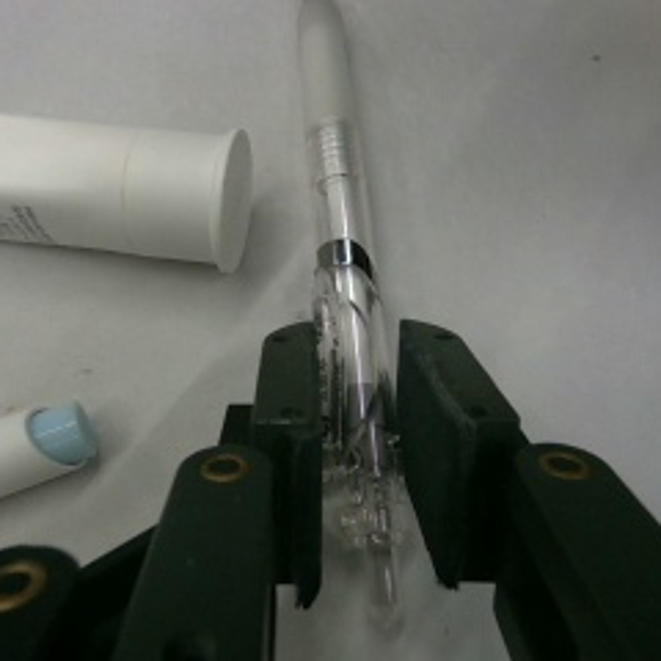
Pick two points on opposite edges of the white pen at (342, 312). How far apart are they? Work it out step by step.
Physical size ≈ 1.0 cm
Endpoints: (314, 315), (377, 309)
Apparent size = sqrt((377 - 314)^2 + (315 - 309)^2) = 63 px
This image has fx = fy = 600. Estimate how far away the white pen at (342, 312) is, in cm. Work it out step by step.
Depth = focal length * physical size / apparent size = 600 * 1.0 / 63 = 9.5 cm
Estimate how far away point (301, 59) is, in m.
0.147
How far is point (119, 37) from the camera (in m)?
0.152
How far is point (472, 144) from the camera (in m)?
0.141
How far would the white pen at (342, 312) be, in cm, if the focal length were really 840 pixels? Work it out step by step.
Depth = focal length * physical size / apparent size = 840 * 1.0 / 63 = 13.3 cm
